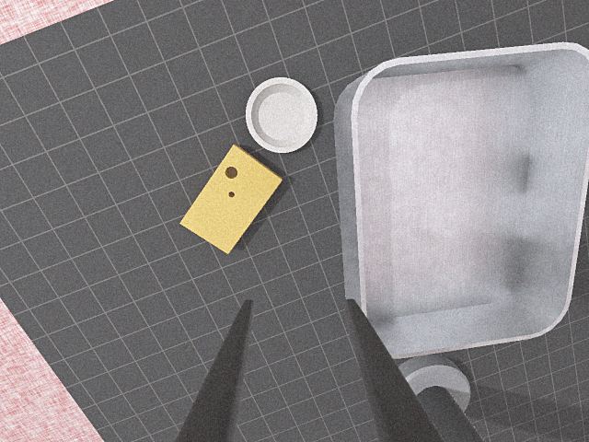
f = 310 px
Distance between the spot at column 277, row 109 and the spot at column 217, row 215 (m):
0.104
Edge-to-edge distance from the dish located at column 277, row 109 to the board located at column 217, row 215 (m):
0.012
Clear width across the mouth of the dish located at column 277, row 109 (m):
0.050
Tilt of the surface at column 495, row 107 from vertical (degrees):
90
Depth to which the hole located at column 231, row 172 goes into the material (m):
0.013
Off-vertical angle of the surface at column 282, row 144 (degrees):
46
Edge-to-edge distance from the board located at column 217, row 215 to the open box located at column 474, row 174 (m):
0.051
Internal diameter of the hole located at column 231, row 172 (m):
0.010
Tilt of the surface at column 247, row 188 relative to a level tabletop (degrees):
0
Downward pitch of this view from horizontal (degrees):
74
